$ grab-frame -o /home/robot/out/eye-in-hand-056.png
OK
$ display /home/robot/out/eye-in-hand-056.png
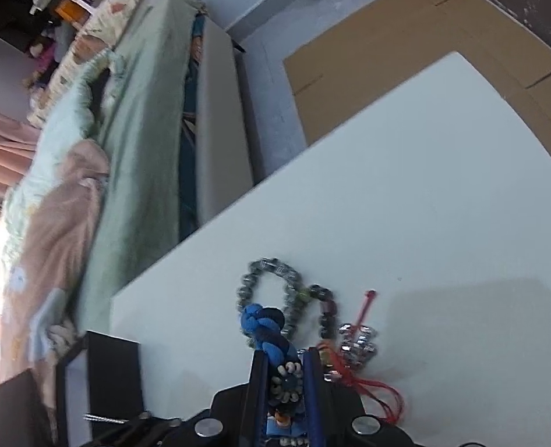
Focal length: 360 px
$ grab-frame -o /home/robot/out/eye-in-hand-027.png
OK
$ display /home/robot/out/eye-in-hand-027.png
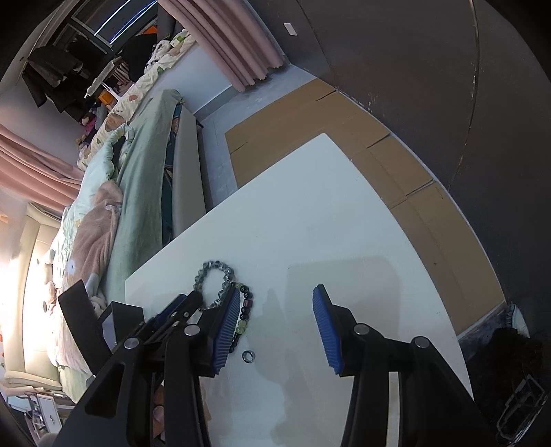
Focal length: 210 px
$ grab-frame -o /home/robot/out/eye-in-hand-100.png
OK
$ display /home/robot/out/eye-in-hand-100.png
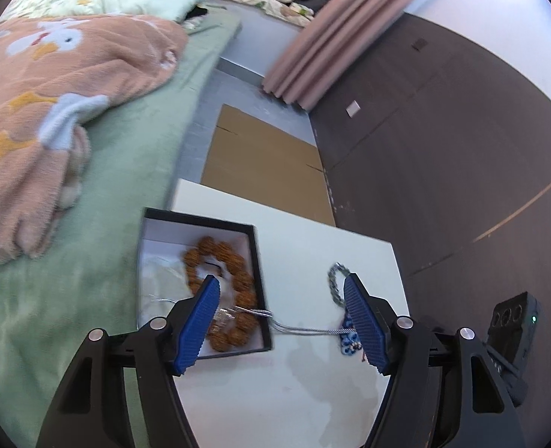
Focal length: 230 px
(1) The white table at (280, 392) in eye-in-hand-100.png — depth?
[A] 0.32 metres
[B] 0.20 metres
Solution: [B]
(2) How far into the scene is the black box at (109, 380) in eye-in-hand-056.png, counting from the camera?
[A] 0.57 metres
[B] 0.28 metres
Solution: [B]
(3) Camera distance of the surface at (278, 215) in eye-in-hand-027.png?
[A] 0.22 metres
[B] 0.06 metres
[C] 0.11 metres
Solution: [A]
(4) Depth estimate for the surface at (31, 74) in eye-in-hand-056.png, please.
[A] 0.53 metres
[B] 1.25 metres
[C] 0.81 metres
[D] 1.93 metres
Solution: [D]
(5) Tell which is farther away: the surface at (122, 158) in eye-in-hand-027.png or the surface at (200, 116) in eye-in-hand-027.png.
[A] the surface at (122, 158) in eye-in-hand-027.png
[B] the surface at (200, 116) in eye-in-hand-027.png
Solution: [B]
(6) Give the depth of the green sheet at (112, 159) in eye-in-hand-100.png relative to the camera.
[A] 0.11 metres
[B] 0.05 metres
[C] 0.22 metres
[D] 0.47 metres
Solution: [C]
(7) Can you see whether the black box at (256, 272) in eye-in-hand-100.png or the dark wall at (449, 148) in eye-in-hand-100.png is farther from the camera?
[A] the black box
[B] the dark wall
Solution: [B]
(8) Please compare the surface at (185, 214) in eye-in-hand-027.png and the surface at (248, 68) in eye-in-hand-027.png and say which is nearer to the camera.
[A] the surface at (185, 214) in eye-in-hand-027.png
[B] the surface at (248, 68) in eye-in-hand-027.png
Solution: [A]
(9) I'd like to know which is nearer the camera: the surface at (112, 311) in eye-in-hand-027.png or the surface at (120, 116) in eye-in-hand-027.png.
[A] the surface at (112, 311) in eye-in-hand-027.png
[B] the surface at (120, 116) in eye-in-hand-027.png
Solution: [A]
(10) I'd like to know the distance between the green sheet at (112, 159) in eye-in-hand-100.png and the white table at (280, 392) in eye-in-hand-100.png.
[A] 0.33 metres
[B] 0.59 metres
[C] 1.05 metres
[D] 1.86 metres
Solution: [A]
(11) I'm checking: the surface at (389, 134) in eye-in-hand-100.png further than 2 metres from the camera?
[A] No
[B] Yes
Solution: [A]
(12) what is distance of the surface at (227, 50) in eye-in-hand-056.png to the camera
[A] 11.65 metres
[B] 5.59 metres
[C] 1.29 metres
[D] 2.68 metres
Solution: [C]
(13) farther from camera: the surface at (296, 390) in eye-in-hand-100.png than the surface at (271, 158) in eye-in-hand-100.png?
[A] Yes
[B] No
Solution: [B]
